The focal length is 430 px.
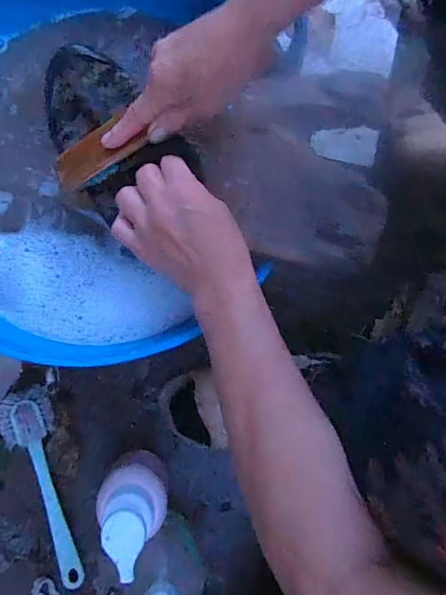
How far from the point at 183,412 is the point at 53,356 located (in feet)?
0.690

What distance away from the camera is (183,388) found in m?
0.524

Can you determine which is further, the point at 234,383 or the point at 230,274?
the point at 230,274

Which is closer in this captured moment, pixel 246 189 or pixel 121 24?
pixel 246 189

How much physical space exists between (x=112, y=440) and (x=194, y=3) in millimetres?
486

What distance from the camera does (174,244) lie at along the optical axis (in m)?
0.299

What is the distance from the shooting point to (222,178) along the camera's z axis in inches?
14.23

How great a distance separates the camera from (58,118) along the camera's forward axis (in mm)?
398

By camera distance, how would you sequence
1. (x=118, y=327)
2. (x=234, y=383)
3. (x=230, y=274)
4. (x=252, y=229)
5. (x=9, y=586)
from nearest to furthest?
(x=234, y=383), (x=230, y=274), (x=252, y=229), (x=118, y=327), (x=9, y=586)

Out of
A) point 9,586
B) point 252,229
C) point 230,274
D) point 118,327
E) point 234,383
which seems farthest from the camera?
point 9,586

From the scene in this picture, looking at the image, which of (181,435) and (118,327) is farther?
(181,435)

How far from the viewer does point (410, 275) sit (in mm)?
645

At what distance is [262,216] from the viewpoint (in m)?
0.349

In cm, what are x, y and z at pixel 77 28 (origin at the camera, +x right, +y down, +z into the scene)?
(-16.2, -30.0, 43.2)

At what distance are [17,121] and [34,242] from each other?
5.31 inches

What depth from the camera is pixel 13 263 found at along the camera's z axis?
0.403 meters

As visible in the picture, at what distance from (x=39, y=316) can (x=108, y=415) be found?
0.167 m

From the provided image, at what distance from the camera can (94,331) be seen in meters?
0.399

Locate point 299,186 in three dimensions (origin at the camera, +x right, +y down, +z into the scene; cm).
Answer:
(6.2, -9.3, 35.2)

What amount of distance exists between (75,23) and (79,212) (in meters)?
0.218

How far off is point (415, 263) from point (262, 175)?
1.199 ft

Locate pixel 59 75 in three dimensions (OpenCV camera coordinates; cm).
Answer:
(-16.4, -22.4, 39.3)

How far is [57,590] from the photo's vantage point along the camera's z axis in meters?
0.489
